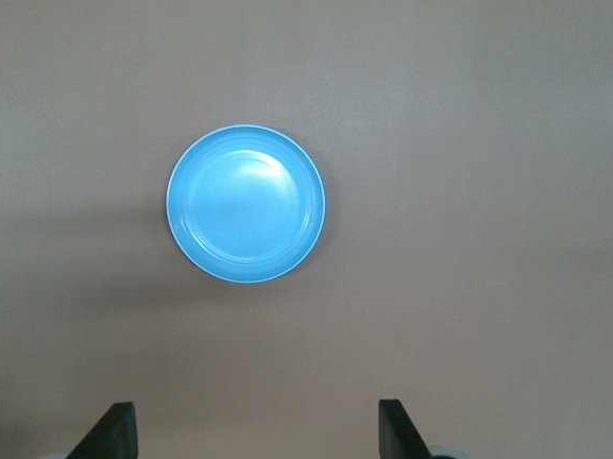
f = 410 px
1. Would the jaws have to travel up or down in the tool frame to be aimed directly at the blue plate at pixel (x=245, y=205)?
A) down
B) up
B
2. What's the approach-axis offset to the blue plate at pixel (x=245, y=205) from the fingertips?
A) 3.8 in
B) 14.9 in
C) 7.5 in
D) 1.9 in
B
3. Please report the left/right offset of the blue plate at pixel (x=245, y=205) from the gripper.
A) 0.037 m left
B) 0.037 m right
A
